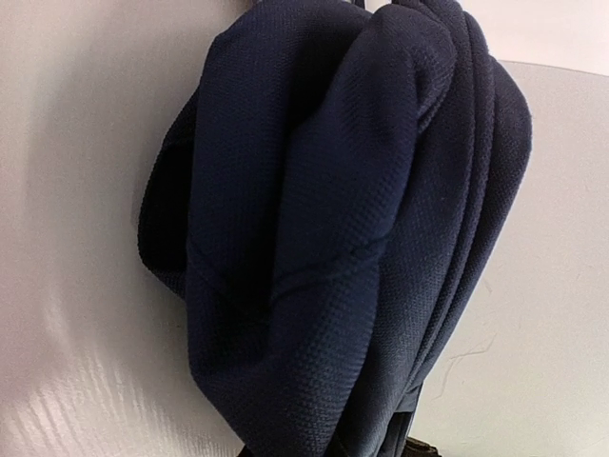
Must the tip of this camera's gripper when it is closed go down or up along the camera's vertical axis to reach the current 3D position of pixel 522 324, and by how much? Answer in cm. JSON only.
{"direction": "down", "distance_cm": 16.4}

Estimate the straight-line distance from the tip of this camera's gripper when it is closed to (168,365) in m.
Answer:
0.057

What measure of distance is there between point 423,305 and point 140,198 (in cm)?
8.9

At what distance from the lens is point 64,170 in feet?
0.237

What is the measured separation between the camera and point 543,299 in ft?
1.727

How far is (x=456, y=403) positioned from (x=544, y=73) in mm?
761

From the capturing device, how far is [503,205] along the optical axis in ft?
0.211

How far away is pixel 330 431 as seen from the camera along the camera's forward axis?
0.063 metres

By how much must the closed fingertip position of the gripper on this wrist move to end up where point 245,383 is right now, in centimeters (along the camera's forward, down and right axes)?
(-2.8, -1.6, -1.2)

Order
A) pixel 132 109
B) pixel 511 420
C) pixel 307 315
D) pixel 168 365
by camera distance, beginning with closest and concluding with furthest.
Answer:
pixel 307 315 → pixel 132 109 → pixel 168 365 → pixel 511 420

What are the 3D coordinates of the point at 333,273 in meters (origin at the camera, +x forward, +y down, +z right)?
(0.060, 0.010, 0.007)

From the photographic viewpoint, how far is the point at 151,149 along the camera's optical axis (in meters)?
0.098

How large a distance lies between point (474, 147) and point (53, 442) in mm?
147

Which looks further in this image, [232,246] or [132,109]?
[132,109]

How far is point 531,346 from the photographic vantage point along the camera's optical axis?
1.774 feet

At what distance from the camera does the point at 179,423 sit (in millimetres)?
122

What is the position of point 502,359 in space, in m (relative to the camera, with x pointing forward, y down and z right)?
(0.572, 0.302, 0.456)

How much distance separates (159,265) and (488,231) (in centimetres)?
9.0

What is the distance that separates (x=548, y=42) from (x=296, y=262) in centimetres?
64.1

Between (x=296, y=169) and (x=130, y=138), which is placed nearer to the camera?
(x=296, y=169)

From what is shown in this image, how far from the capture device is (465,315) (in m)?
0.610

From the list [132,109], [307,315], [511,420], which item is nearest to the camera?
[307,315]

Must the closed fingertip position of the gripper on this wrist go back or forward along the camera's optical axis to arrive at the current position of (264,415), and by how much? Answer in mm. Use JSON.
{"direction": "back", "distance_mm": 32}

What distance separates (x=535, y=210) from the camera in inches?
20.73

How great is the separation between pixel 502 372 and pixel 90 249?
2.590 feet

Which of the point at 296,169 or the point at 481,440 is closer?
the point at 296,169

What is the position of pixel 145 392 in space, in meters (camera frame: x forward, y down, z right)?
(0.105, 0.066, -0.059)
